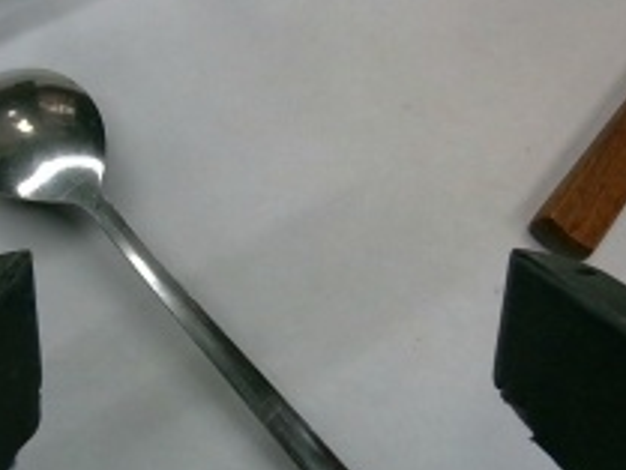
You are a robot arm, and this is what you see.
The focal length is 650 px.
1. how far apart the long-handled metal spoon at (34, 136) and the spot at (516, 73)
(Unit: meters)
approximately 0.138 meters
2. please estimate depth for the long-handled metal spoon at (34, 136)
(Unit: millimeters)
approximately 150 millimeters
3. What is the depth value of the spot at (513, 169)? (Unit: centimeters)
approximately 18.9 centimeters
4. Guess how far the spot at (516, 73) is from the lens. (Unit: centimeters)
approximately 20.2 centimeters
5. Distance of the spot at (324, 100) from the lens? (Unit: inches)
approximately 7.2 inches
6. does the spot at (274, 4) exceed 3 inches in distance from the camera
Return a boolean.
true
